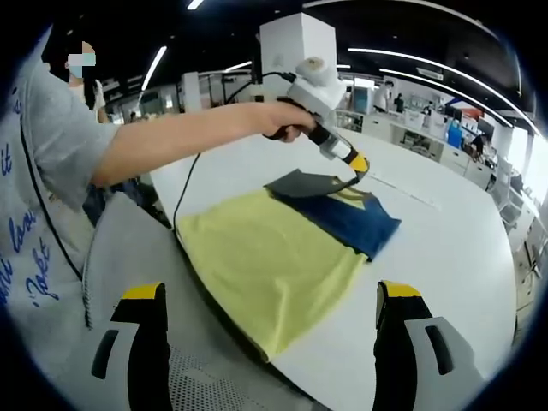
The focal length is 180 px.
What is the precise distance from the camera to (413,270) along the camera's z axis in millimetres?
249

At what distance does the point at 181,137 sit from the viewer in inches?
7.61

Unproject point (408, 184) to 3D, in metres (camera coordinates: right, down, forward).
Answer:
(0.476, -0.076, 0.497)

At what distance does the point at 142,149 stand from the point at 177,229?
9.12 inches

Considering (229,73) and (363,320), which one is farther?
(229,73)

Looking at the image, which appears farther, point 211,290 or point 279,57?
point 279,57

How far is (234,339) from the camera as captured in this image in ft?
0.637

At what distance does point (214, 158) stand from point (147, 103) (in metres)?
6.435

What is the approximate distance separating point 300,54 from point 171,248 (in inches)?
124.53

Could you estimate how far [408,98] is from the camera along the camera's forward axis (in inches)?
154.33

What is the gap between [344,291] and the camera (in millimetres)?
241

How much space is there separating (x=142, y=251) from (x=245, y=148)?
634mm

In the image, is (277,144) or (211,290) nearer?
(211,290)

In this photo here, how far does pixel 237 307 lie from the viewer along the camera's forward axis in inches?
9.02

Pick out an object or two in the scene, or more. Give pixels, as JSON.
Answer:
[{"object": "smooth white worktop", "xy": [445, 257]}, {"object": "navy band", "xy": [349, 224]}]

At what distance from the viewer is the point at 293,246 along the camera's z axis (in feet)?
1.069

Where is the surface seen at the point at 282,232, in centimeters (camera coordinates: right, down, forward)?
(2.3, 5.2, 35.5)

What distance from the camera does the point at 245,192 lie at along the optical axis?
0.489 metres
